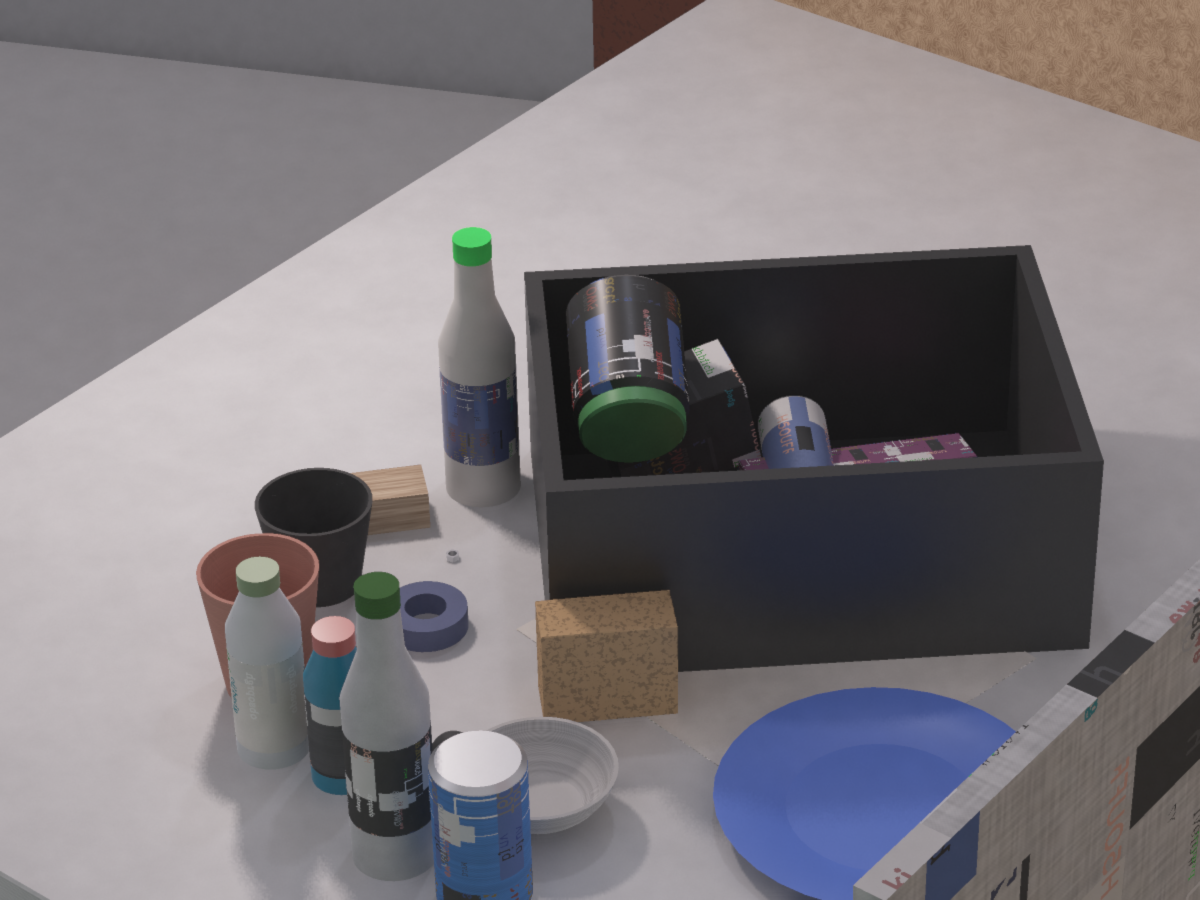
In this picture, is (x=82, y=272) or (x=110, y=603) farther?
(x=82, y=272)

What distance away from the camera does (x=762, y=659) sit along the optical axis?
2.517m

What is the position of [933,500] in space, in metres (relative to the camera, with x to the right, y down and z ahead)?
(0.239, 0.036, 2.445)

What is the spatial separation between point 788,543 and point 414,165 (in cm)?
251.1

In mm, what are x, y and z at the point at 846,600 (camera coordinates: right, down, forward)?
(180, 110, 2491)

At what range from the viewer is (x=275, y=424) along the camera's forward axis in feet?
9.183

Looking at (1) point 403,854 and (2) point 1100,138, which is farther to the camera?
(2) point 1100,138

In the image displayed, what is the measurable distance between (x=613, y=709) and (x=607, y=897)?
0.190 m

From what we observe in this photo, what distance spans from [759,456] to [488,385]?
219 mm

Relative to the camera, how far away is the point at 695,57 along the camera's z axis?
10.861 ft

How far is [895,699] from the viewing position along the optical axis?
2.464 metres

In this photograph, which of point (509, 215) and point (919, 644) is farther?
point (509, 215)

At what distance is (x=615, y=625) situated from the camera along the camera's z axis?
243.3 cm

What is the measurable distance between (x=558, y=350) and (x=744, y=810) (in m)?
0.480

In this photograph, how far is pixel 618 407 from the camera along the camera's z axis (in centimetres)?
252.0

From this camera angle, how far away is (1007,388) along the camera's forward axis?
2743 mm

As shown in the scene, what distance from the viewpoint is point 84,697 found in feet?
8.228
